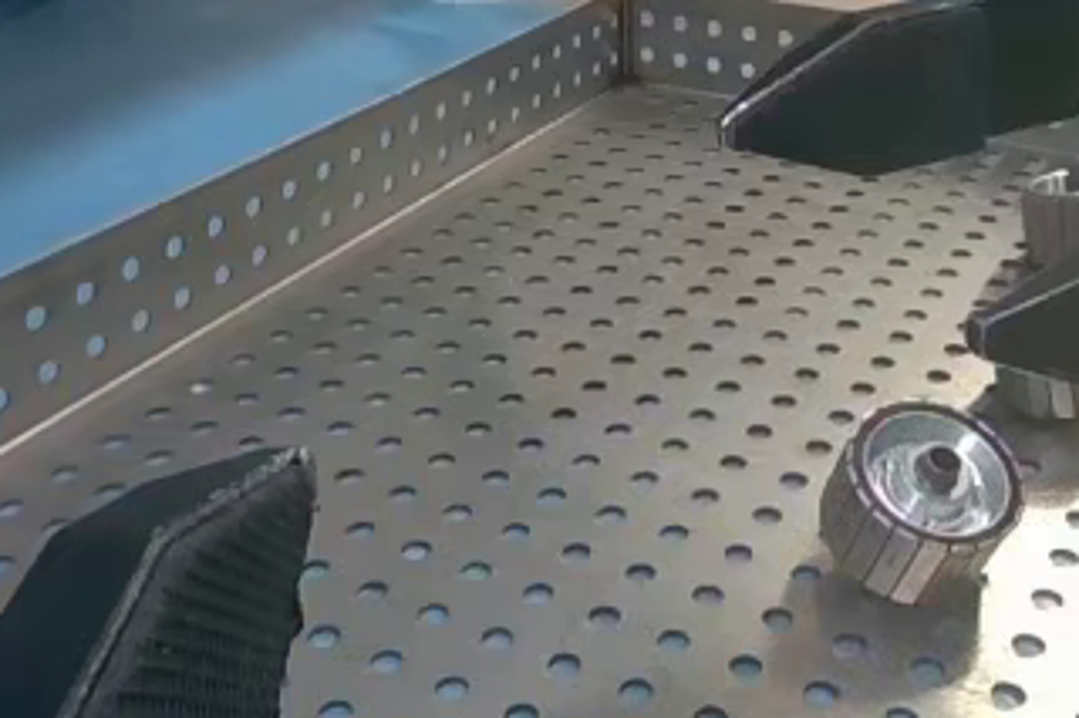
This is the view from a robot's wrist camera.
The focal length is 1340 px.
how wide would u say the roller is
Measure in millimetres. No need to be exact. 34 mm
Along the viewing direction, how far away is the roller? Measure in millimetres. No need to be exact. 255 mm
